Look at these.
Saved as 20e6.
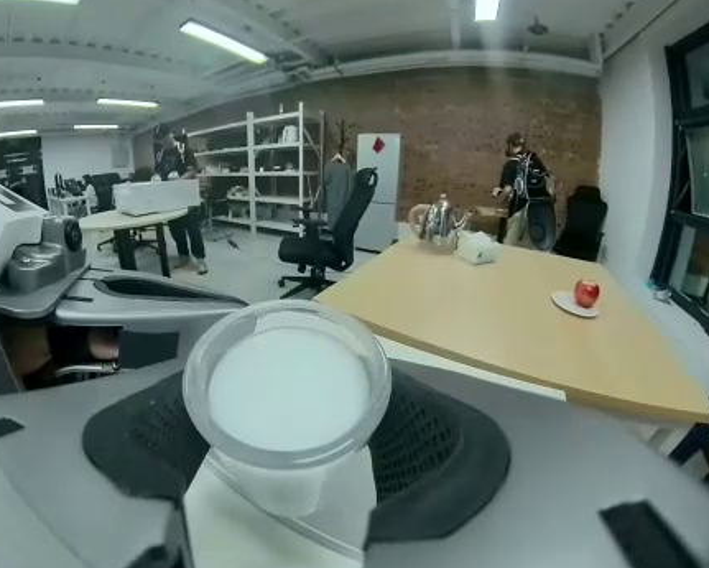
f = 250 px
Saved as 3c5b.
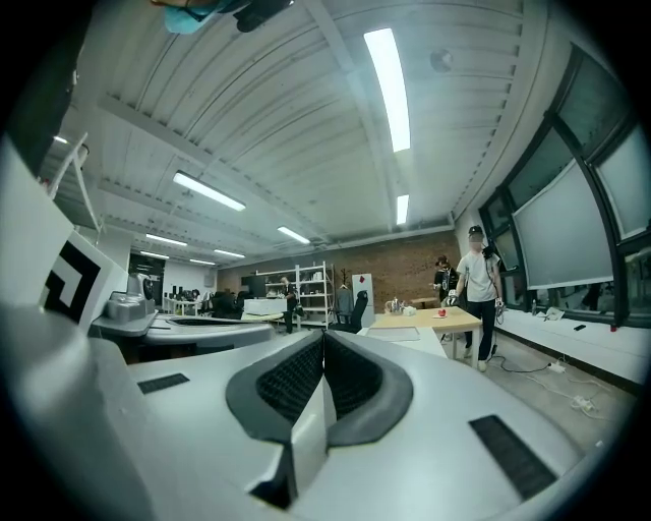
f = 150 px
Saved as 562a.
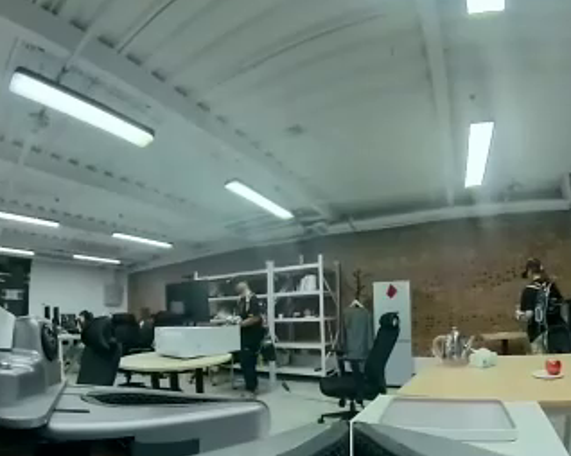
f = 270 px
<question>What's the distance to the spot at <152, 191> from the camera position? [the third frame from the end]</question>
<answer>About 4.6 feet from the camera.</answer>
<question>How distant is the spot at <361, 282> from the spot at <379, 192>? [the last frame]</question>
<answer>Estimated: 4.8 feet.</answer>
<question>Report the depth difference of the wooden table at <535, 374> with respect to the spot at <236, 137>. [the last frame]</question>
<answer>I'd say -6.6 feet.</answer>
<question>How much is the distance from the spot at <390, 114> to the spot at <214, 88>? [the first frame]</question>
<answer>It comes to 10.7 feet.</answer>
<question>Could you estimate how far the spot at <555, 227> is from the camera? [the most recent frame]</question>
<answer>The camera is 9.0 feet from the spot at <555, 227>.</answer>
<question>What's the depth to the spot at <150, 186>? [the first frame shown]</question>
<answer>4.5 feet or so.</answer>
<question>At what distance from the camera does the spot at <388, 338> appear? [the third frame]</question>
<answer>About 7.0 feet from the camera.</answer>
